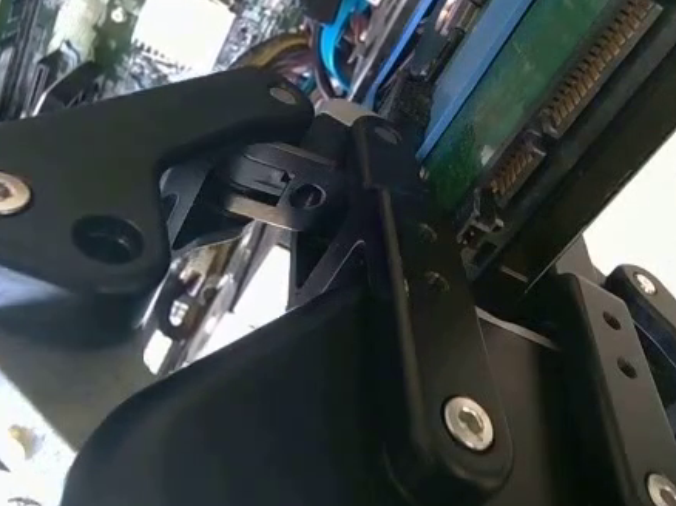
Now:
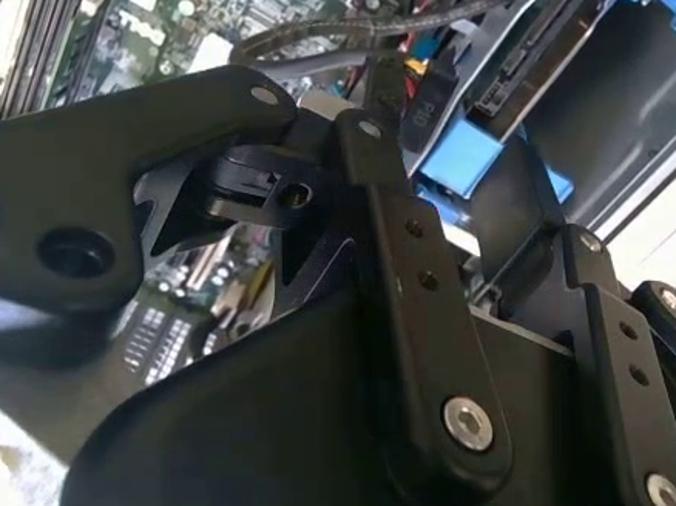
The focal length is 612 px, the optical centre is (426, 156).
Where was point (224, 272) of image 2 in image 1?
hidden
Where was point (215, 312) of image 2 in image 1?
[183, 278]
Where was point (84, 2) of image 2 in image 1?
out of view
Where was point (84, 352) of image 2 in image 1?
on the gripper
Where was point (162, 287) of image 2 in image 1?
hidden
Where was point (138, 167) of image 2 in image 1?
on the gripper
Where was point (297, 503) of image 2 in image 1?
on the gripper
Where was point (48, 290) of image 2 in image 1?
on the gripper
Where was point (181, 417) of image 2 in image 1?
on the gripper
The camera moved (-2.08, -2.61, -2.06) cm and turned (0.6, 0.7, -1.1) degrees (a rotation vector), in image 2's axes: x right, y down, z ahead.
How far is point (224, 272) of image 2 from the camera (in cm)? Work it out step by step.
Same point in image 1: hidden, so can't triangulate
Estimated depth ≈ 42.1 cm
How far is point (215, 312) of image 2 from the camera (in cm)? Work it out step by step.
Same point in image 1: (183, 278)
Lens distortion: small
With the camera's turn undone = (183, 278) rotated by (-0.6, -0.7, 1.1) degrees = (171, 281)
Parallax in x = 171 - 215 = -44 px
Pixels from centre = 171 - 426 = -255 px
Depth = (focal length * move right - pixels from centre * move ahead) / parallax = (612 * (-2.08) - (-255) * (-2.06)) / (-44) = (-1272.96 - 525.3) / (-44) = -1798.26 / (-44) = 40.9 cm
